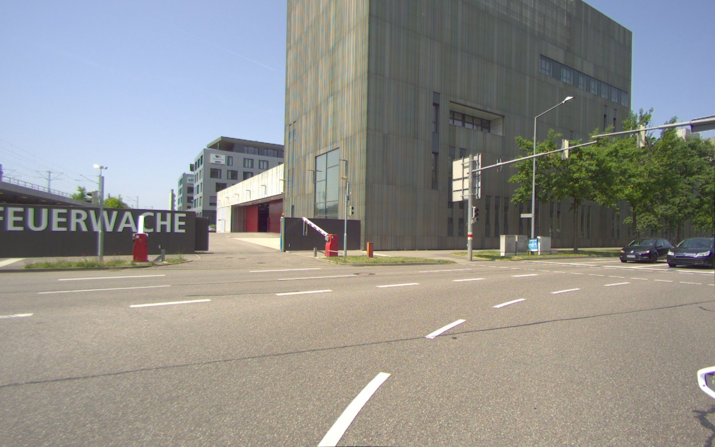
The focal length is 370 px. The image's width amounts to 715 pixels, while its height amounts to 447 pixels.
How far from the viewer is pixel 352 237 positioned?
26986mm

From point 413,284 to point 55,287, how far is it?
30.9 feet

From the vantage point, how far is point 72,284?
9978 mm

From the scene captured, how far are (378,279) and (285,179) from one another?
104 ft

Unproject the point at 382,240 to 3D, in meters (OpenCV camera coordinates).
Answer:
(1.69, 1.00, 27.90)

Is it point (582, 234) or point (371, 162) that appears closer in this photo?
point (371, 162)

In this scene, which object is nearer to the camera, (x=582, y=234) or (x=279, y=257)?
(x=279, y=257)

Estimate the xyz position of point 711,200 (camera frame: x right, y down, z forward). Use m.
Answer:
(37.16, -2.60, 38.81)

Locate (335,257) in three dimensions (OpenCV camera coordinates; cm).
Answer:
(-123, 150, 1799)

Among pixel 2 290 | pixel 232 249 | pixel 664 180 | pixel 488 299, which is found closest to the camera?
pixel 488 299

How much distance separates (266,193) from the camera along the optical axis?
156 feet

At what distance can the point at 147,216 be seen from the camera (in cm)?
1966

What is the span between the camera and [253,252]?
21.1m

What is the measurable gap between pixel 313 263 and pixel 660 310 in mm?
12705

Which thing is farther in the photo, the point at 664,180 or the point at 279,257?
the point at 664,180

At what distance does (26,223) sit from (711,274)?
28261mm

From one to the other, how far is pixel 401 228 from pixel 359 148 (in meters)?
6.75

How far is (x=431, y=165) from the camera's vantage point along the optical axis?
31.0 metres

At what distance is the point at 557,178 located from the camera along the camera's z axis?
88.9 feet

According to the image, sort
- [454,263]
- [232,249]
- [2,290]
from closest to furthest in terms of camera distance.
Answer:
[2,290], [454,263], [232,249]

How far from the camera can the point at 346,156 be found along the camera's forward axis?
29.2 meters

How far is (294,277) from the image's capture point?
11794 mm

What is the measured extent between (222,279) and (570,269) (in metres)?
13.3
